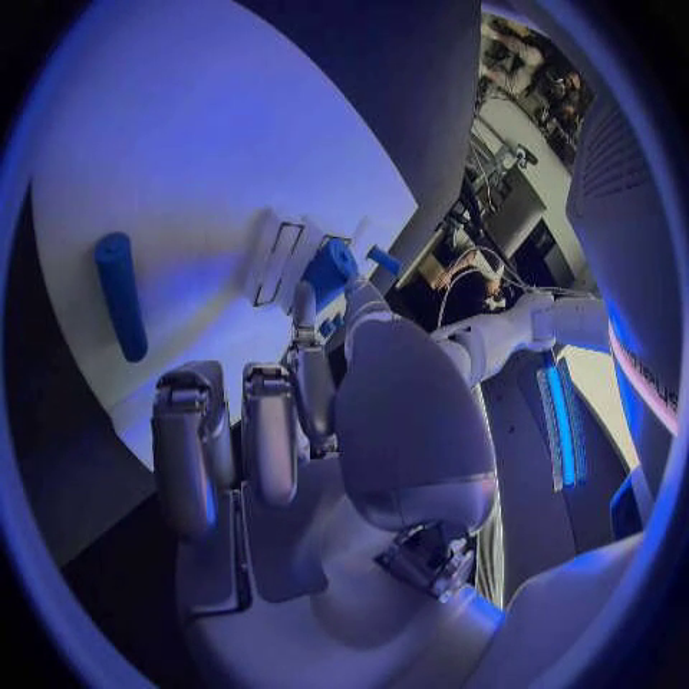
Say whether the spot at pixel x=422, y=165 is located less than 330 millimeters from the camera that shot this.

yes

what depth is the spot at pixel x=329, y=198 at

126 millimeters

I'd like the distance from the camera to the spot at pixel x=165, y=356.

95 millimeters

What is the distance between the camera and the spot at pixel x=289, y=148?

77 millimeters

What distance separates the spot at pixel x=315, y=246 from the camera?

127 millimeters

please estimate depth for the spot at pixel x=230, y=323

134 millimeters

